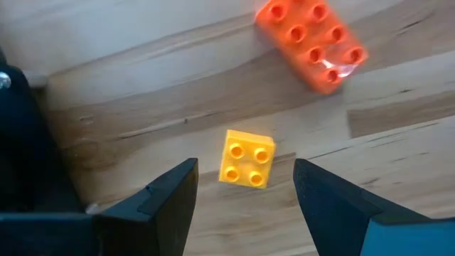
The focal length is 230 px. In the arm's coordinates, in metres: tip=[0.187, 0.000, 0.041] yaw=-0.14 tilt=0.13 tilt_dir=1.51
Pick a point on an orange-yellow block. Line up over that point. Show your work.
Orange-yellow block: at (249, 151)
Where the gripper would land: (246, 149)
Offset right in the picture: about 0.002 m
Offset up in the picture: about -0.002 m
Picture right, in the arm's axes = (cos(yaw), sin(yaw)) = (cos(-0.14), sin(-0.14)) = (0.990, -0.140)
Picture up, in the arm's axes = (-sin(yaw), cos(yaw)) = (0.140, 0.990)
Move = offset right * picture right + offset up * picture up = 0.002 * (0.990, -0.140) + (-0.002) * (0.140, 0.990) = (0.002, -0.002) m
Goal = tip + move = (0.187, 0.000) + (0.002, -0.002) = (0.189, -0.002) m
Distance to move = sqrt(0.002^2 + (-0.002)^2) = 0.003 m
Already lined up (within 0.02 m)? 0.003 < 0.02, so yes
